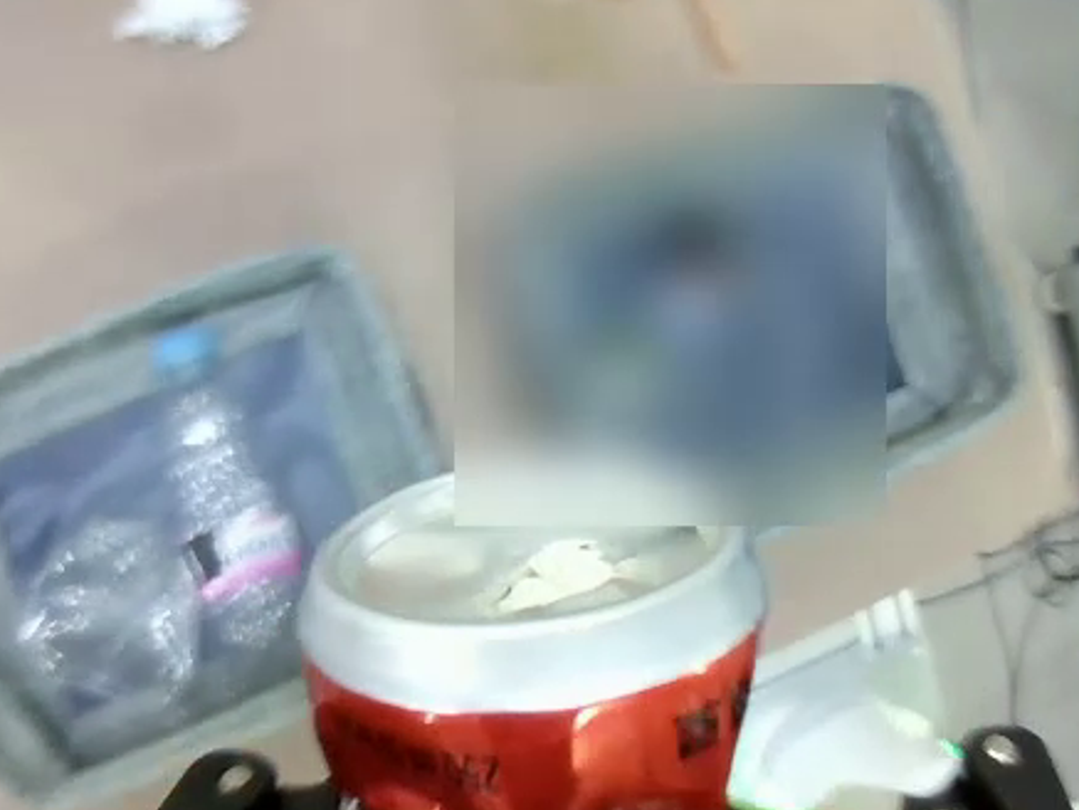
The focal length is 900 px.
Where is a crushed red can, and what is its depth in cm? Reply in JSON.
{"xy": [527, 690], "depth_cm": 9.1}
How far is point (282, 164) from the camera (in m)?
0.498
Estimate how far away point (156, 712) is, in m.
0.467
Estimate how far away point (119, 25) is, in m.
0.474
